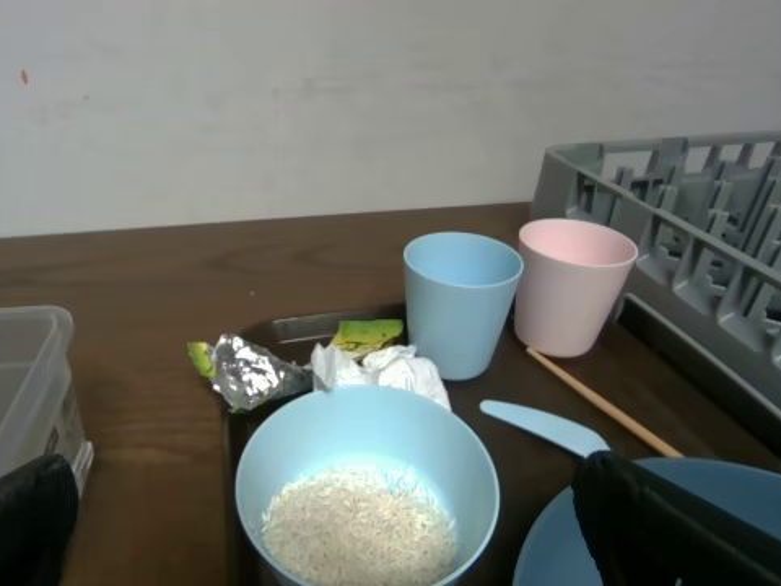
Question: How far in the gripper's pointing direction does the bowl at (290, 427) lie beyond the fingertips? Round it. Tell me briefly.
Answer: 15 centimeters.

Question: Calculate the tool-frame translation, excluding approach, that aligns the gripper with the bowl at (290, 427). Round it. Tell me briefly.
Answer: Move 2 centimeters left and 11 centimeters down.

